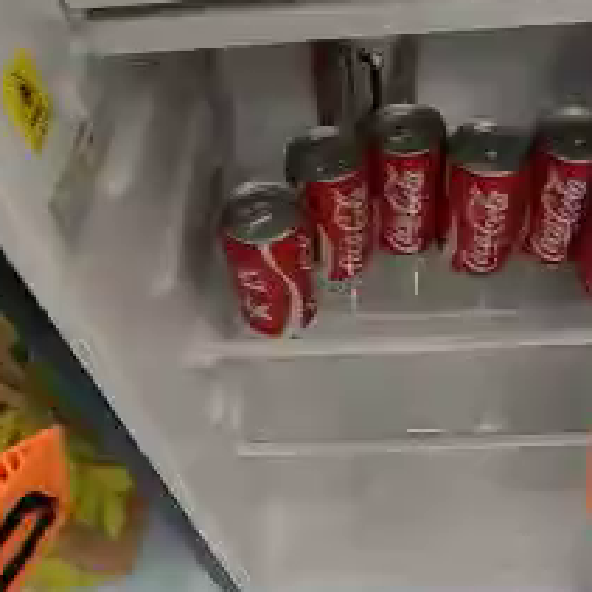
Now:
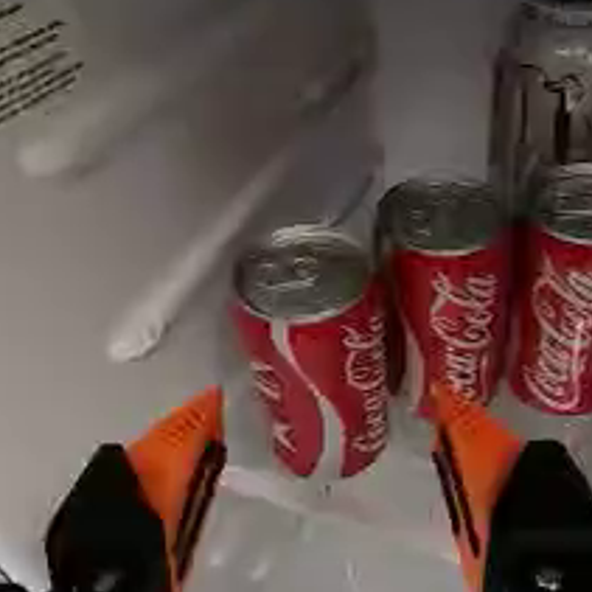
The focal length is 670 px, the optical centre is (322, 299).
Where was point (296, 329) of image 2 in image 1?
[274, 245]
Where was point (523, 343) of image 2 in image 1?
[382, 219]
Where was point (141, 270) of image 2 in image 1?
[158, 236]
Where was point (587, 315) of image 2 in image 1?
[418, 194]
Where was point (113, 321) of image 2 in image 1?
[155, 271]
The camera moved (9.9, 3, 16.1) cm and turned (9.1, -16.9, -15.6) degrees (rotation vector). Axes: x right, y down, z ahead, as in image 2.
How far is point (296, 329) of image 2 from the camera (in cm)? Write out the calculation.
Match in image 1: (274, 245)
Lens distortion: small
With the camera's turn undone = (274, 245) rotated by (-9.1, 16.9, 15.6) degrees = (474, 367)
Shift in x = 474 - 296 = 178 px
Pixels from centre = 474 - 322 = 152 px
Depth = (focal length × move right - pixels from centre × move ahead) / shift = (670 × 9.9 - 152 × 16.1) / 178 = (6633 - 2447.2) / 178 = 4185.8 / 178 = 23.5 cm
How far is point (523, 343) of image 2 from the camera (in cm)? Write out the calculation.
Match in image 1: (382, 219)
Lens distortion: small
With the camera's turn undone = (382, 219) rotated by (-9.1, 16.9, 15.6) degrees = (596, 372)
Shift in x = 596 - 523 = 73 px
Pixels from centre = 596 - 322 = 274 px
Depth = (focal length × move right - pixels from centre × move ahead) / shift = (670 × 9.9 - 274 × 16.1) / 73 = (6633 - 4411.4) / 73 = 2221.6 / 73 = 30.4 cm
